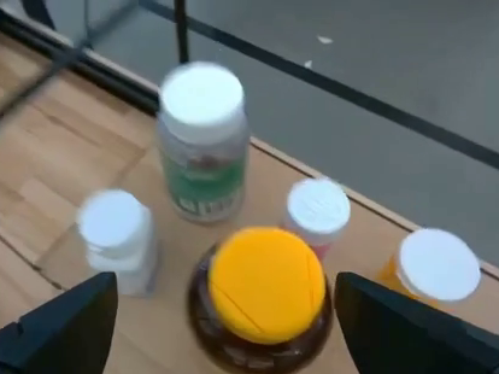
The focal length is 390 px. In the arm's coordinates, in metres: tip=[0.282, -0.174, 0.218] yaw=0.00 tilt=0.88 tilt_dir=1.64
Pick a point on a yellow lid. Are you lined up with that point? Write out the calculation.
Yellow lid: pixel (266, 290)
Spot straight below the gripper: (230, 332)
Error right in the image ≈ 0.015 m
Error up in the image ≈ 0.014 m
Image right, in the arm's axes = (cos(yaw), sin(yaw)) = (cos(0.00), sin(0.00)) = (1.000, 0.000)
Image up, in the arm's axes = (-sin(yaw), cos(yaw)) = (0.000, 1.000)
Move = error right * image right + error up * image up = 0.015 * (1.000, 0.000) + 0.014 * (0.000, 1.000) = (0.015, 0.014) m
New position = tip + move = (0.282, -0.174) + (0.015, 0.014) = (0.297, -0.160) m
Distance to move = sqrt(0.015^2 + 0.014^2) = 0.021 m
Lined up (within 0.02 m)? 0.021 >= 0.02, so no
